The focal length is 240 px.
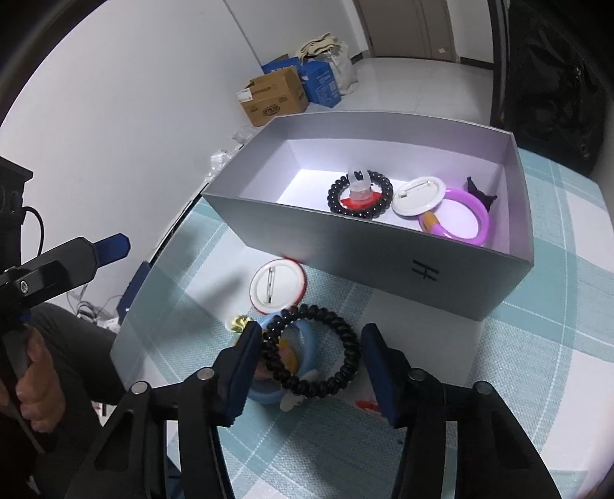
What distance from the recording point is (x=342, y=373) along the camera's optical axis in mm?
112

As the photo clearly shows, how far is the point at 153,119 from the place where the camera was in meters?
0.653

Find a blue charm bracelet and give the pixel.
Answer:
[305,338]

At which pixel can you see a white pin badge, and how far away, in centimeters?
[277, 286], 15.8 centimeters

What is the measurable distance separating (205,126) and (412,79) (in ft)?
4.436

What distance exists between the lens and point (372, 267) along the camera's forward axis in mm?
115

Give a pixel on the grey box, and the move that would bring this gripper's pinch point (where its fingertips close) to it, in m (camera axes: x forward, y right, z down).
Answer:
[365, 246], offset (-0.028, 0.022, -0.045)

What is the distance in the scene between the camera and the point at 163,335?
0.172m

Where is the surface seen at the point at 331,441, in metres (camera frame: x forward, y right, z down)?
(0.101, 0.010, 0.093)

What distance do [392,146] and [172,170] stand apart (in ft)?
3.281

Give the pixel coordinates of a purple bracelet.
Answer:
(466, 221)

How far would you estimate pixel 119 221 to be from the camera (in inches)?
27.61

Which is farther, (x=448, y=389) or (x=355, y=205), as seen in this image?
(x=355, y=205)

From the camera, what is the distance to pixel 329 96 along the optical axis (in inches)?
41.68

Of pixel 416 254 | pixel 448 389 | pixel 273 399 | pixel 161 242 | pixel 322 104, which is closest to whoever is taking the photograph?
pixel 448 389

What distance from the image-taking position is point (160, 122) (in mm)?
685

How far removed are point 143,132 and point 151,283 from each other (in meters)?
0.857

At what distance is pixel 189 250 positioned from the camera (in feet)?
0.699

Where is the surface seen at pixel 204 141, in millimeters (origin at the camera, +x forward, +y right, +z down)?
(890, -493, -568)

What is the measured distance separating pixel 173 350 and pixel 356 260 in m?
0.160

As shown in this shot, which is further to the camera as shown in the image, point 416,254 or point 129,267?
point 129,267
